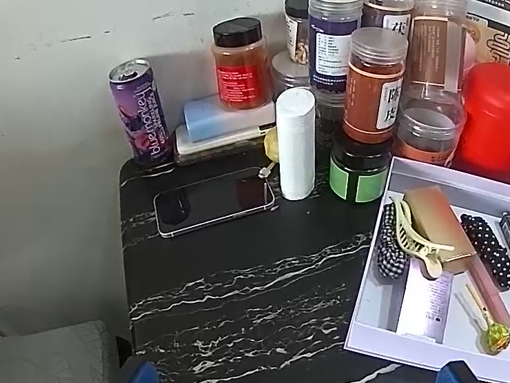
<question>If the robot turns its camera a little to the left, does the purple can located at [131, 81] move toward the middle of the view? Format: JSON</question>
<answer>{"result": "yes"}</answer>
<question>Does dragging the purple can located at [131, 81] rightward take it away from the middle of the image? Format: JSON</question>
<answer>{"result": "no"}</answer>
